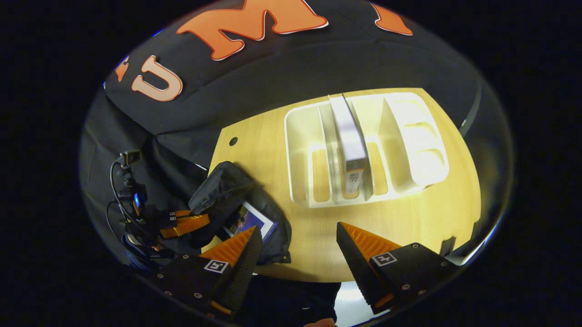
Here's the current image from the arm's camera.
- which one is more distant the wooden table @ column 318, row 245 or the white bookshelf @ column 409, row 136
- The wooden table
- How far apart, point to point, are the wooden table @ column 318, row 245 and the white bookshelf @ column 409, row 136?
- About 14.8 inches
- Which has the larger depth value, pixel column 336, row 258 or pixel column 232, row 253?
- Pixel column 336, row 258
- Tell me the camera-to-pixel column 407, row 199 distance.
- About 11.1 inches
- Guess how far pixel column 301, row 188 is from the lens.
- About 14.9 inches
